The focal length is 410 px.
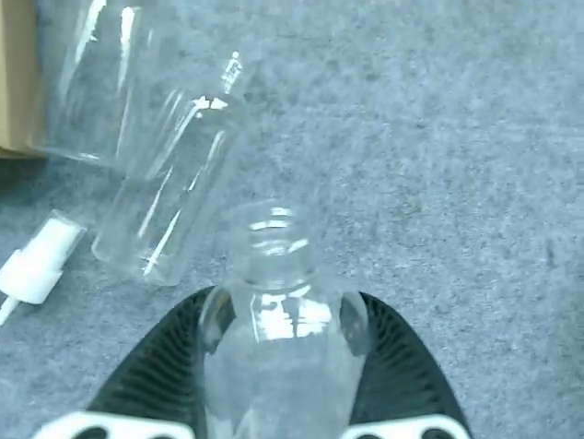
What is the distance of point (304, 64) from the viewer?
22.1 centimetres

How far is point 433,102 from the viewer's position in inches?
9.31

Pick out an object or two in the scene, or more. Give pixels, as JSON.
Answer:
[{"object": "clear bottle", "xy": [274, 248]}]

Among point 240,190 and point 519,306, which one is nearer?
point 240,190

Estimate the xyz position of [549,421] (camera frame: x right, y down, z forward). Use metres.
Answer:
(0.171, 0.133, 0.270)

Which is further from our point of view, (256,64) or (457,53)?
(457,53)

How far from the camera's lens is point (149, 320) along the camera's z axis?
0.217 metres

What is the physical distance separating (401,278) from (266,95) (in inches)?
5.06

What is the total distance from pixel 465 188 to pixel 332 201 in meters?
0.082

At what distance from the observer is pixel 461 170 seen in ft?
0.797

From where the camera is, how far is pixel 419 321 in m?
0.247

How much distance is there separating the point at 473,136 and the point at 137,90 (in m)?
0.186

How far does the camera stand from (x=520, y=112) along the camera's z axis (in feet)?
0.811

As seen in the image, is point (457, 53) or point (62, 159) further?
point (457, 53)

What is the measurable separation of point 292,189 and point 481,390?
0.174 meters

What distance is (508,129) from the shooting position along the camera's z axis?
24.7cm

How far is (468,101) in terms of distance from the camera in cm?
24.0

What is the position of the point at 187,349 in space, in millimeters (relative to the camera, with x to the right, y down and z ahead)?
(-23, 29, 94)
